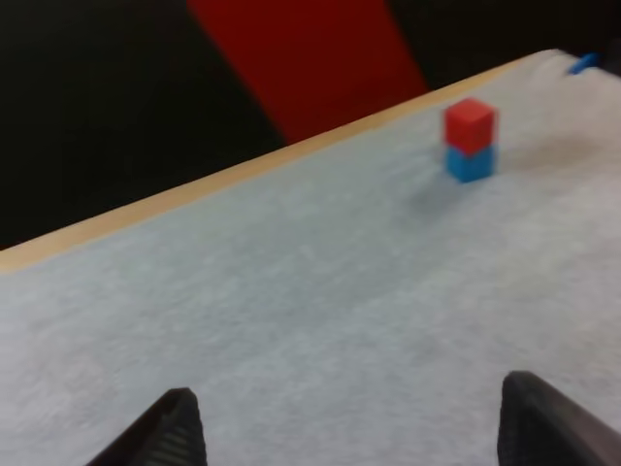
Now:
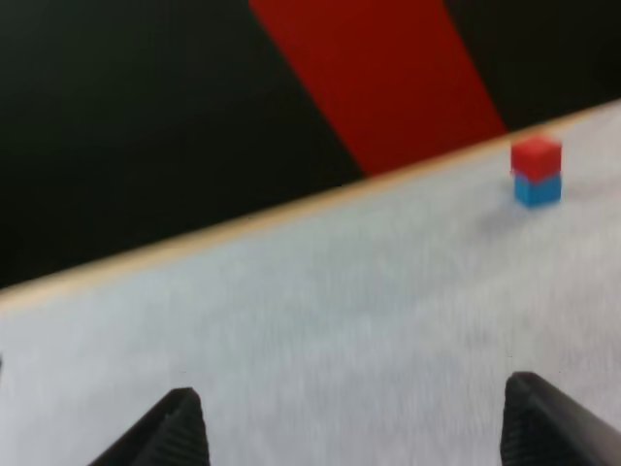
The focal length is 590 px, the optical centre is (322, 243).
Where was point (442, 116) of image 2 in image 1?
[356, 62]
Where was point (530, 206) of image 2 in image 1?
[464, 179]
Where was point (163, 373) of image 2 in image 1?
[57, 414]
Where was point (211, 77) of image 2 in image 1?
[87, 20]
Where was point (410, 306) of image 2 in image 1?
[347, 309]
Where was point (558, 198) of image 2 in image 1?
[492, 169]
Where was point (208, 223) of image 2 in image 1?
[98, 191]
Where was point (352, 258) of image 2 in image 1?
[276, 249]
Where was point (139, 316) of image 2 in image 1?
[21, 336]
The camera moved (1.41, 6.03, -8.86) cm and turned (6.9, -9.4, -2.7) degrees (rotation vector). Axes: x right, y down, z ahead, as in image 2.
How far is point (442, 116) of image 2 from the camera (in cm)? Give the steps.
Same point in image 1: (356, 62)
Lens distortion: small
Without the rotation = (356, 62) rotated by (-6.9, 9.4, 2.7) degrees = (459, 138)
Disparity in y = 138 - 116 = 22 px
Pixels from centre = 138 - 243 = -105 px
Depth = (focal length · move down - pixels from centre · move ahead) / disparity = (590 · 6.03 - (-105) · (-8.86)) / 22 = (3557.7 - 930.3) / 22 = 2627.4 / 22 = 119.4 cm
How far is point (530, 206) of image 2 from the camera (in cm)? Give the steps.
Same point in image 1: (464, 179)
Lens distortion: small
Without the rotation = (464, 179) rotated by (-6.9, 9.4, 2.7) degrees = (572, 258)
Disparity in y = 258 - 206 = 52 px
Pixels from centre = 258 - 243 = 15 px
Depth = (focal length · move down - pixels from centre · move ahead) / disparity = (590 · 6.03 - 15 · (-8.86)) / 52 = (3557.7 - (-132.9)) / 52 = 3690.6 / 52 = 71.0 cm
